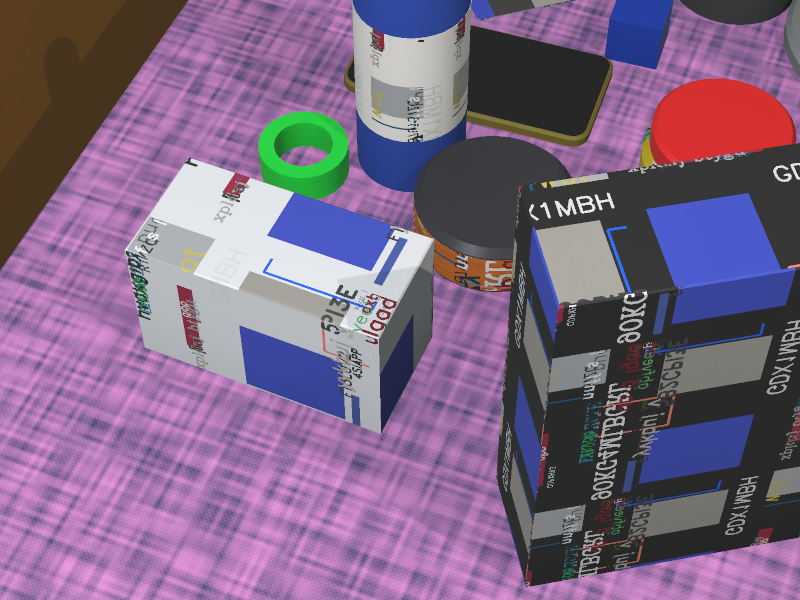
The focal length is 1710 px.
Of the cube at (638, 31) and the box at (283, 292), the one nearer the lens is the box.
The nearer to the camera, of point (782, 473) and the can at (478, 206), is point (782, 473).
The vector from the box at (283, 292) to point (631, 538) has a length of 19.4 centimetres.
Point (796, 111) lies at roughly 96.8 centimetres from the camera.
Point (492, 81) is at a depth of 97.2 centimetres.
Relative to the camera, point (151, 578) sits at a depth of 78.9 centimetres.
